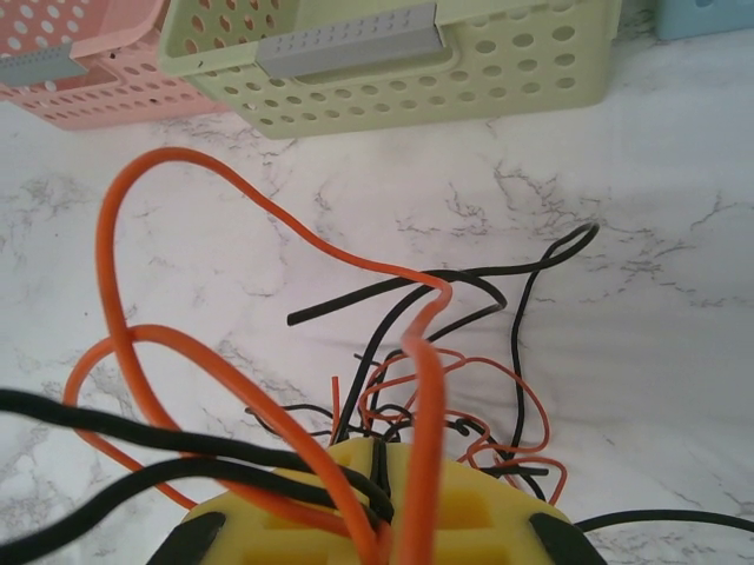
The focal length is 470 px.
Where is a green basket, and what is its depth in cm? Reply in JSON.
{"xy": [511, 55], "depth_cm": 18.9}
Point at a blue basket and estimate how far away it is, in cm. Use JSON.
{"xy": [689, 20], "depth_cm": 19.7}
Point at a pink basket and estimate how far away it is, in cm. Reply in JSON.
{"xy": [111, 35], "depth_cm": 24.7}
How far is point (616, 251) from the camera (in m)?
0.198
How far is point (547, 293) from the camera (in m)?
0.204
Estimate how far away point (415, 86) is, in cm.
21.7
